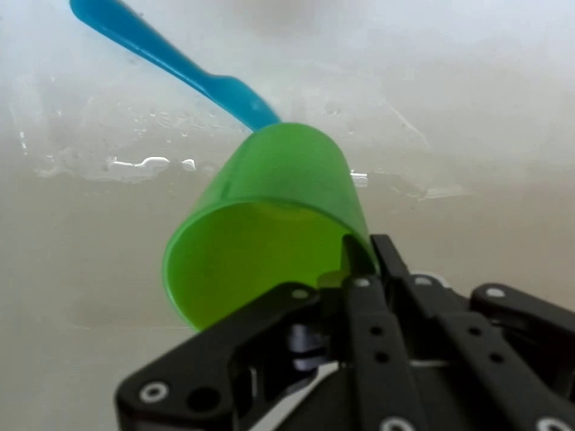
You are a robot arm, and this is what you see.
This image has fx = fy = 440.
Query: At which pixel can you see a tapered green plastic cup, and how far away, in cm? Answer in JSON.
Result: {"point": [269, 186], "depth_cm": 14.4}
